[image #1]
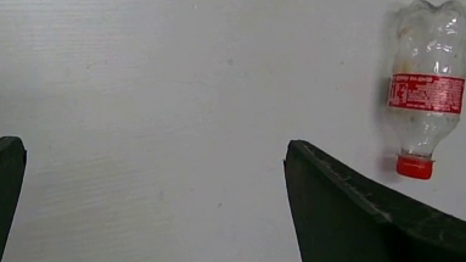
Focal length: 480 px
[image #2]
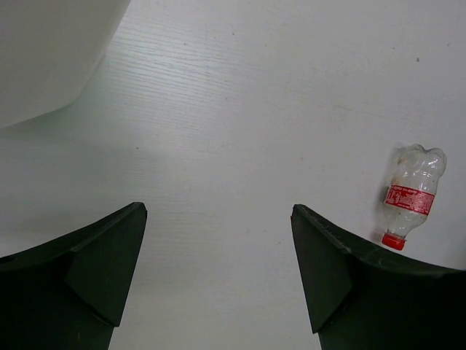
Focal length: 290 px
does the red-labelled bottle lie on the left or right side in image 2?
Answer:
Right
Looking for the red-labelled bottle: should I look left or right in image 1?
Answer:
Right
